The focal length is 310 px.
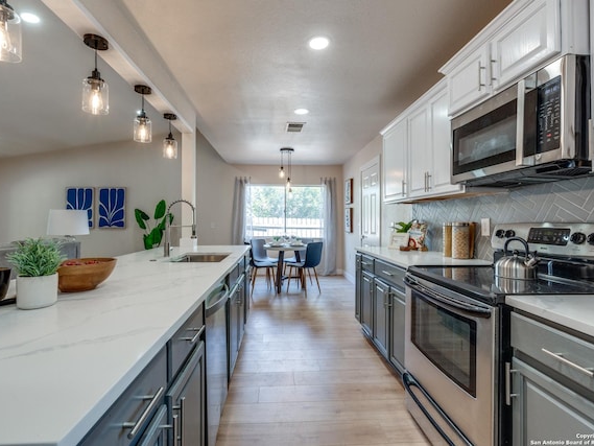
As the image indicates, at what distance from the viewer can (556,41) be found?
50.6 inches

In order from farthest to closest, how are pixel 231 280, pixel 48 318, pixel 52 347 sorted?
pixel 231 280, pixel 48 318, pixel 52 347

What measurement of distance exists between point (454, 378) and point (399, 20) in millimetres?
2070

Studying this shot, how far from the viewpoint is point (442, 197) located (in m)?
2.54

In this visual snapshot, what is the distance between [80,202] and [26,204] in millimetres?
1140

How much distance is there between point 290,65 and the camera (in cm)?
252

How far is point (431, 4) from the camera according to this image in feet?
5.97

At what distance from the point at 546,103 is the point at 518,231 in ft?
2.49

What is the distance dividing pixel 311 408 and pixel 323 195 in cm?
525

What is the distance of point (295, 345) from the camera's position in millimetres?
2937

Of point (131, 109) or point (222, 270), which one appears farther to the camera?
point (131, 109)

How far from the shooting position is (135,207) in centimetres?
566

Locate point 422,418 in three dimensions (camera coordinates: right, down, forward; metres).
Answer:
(0.70, 1.10, 1.76)

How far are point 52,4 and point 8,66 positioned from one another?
2.09m

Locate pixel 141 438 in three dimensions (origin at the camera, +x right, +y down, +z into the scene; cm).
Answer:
(-37, 52, 72)

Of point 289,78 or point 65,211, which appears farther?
point 65,211

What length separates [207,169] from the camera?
6.13 metres

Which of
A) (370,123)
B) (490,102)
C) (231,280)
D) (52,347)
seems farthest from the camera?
(370,123)

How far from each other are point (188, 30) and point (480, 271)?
2399 mm

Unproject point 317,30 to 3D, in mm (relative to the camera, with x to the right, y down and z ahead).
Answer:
(135, -1282, 2057)

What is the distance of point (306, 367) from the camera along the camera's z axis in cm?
251

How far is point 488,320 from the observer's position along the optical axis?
126 cm

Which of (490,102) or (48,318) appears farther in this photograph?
(490,102)
